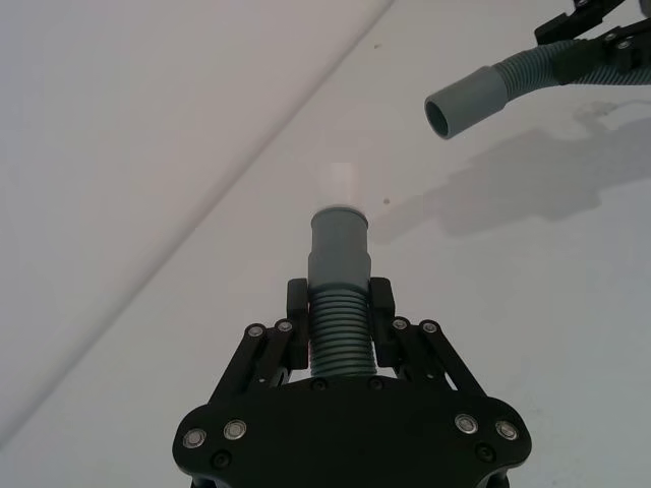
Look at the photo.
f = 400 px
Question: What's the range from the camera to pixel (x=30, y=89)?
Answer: Looks like 23.7cm.

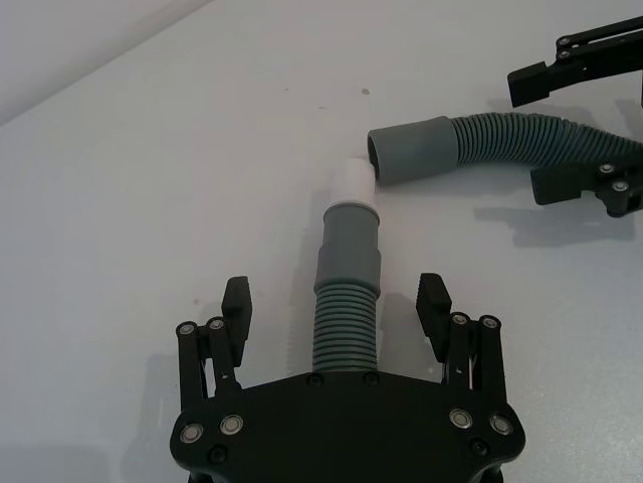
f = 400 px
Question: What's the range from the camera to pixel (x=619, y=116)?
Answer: Looks like 22.4cm.

